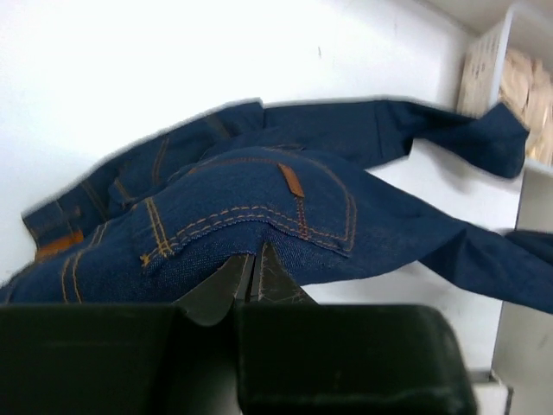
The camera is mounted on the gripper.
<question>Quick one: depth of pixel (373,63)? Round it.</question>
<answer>23 inches</answer>
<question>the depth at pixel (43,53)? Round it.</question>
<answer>15 inches</answer>
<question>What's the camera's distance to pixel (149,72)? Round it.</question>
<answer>17 inches</answer>
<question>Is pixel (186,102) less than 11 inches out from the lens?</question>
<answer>No</answer>
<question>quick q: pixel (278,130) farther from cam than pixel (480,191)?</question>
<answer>No</answer>
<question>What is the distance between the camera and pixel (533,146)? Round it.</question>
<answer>28 inches</answer>
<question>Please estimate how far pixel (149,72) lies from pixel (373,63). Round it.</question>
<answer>15 inches</answer>
